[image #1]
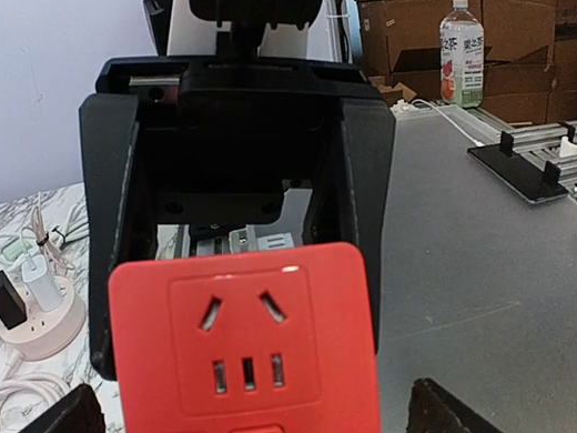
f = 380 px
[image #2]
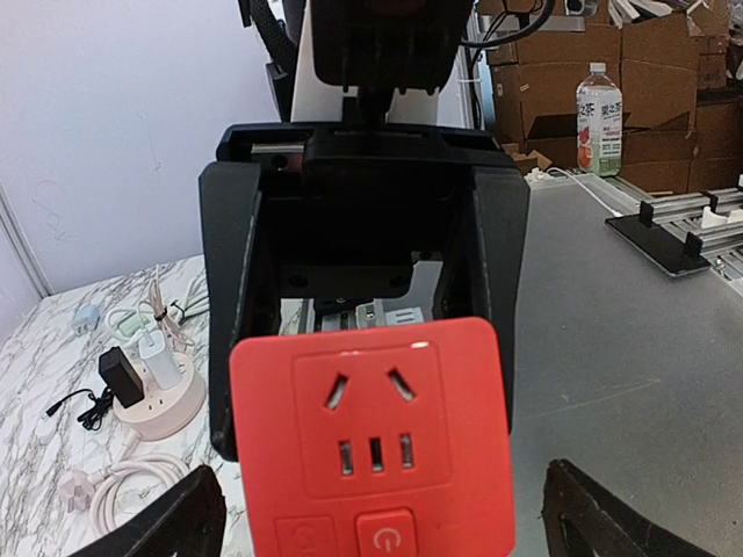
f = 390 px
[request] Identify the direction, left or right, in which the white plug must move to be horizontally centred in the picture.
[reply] right
